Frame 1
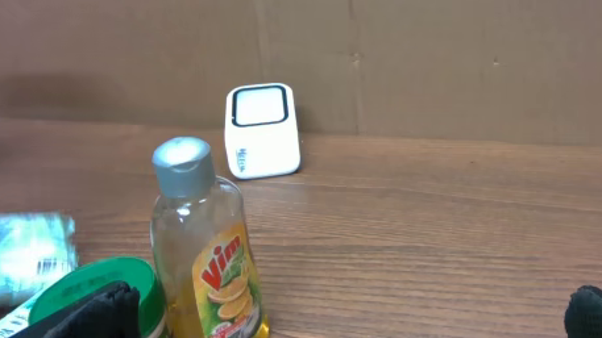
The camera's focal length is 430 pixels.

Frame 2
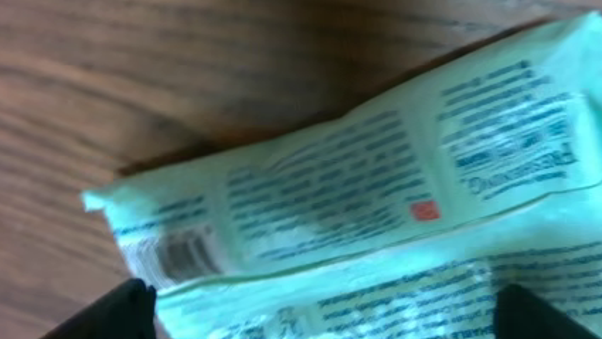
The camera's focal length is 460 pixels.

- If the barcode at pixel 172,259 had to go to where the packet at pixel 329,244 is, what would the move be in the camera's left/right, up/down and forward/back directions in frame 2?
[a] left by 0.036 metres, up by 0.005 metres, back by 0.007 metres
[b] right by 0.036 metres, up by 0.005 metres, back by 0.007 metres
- [b] right by 0.036 metres, up by 0.005 metres, back by 0.007 metres
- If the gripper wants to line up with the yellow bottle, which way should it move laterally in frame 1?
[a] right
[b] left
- [b] left
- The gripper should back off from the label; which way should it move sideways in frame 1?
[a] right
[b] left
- [a] right
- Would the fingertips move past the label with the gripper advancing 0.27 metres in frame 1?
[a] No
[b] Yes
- [b] Yes
